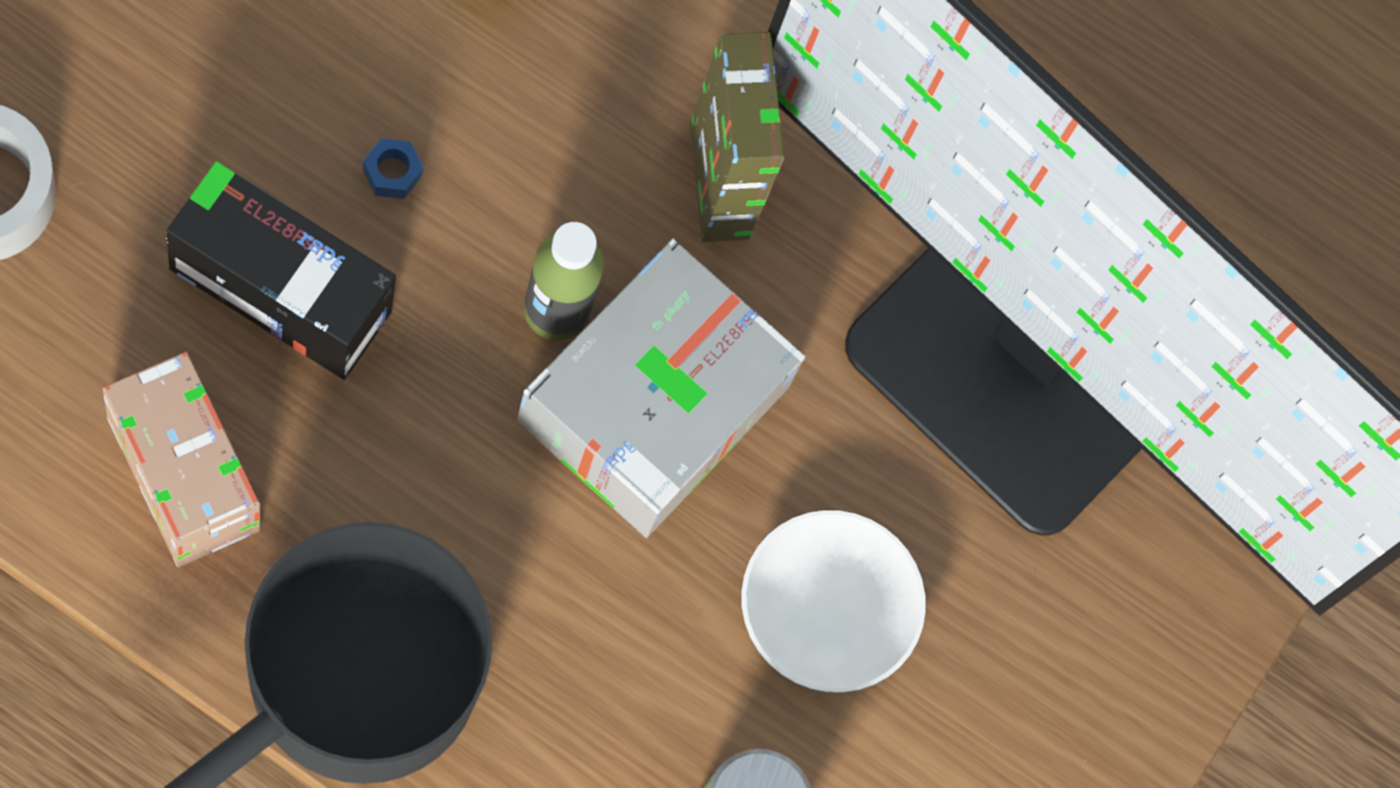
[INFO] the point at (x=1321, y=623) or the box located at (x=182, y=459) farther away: point at (x=1321, y=623)
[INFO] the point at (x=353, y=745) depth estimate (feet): 8.0
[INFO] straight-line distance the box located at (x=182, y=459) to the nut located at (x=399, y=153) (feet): 1.0
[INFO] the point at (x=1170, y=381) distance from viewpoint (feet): 7.8
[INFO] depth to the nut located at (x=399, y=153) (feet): 8.4
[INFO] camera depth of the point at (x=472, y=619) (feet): 8.0
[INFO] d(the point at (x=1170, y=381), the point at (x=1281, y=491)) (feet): 0.4
